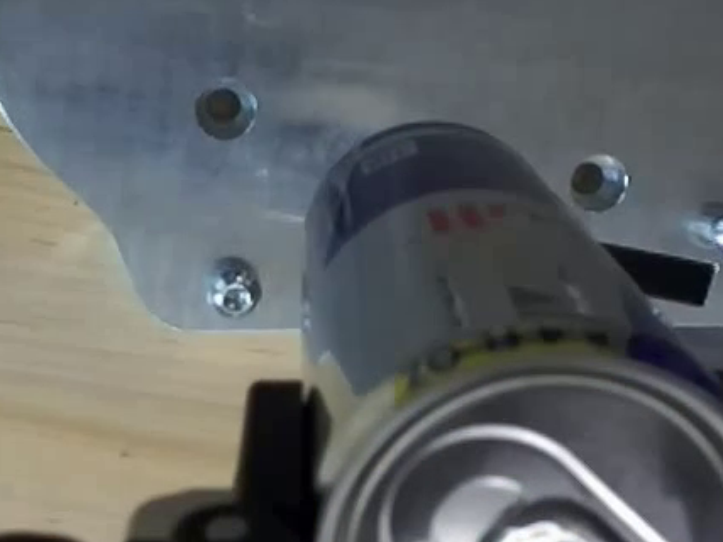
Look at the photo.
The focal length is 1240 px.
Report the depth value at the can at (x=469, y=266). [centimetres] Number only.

17

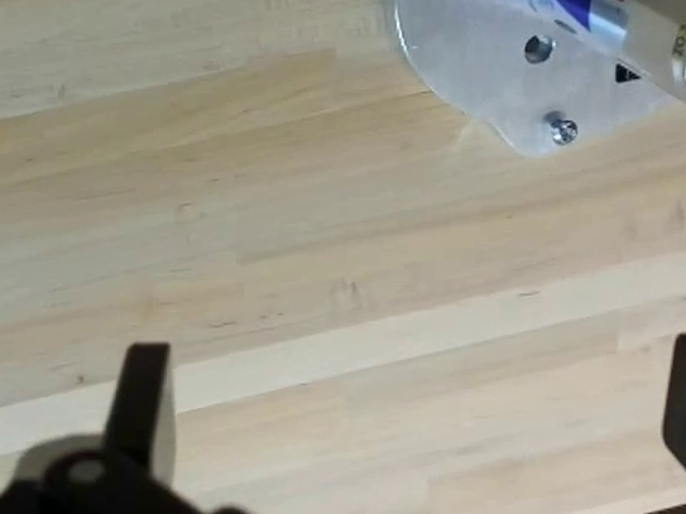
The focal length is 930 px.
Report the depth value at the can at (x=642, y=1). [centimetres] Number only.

37

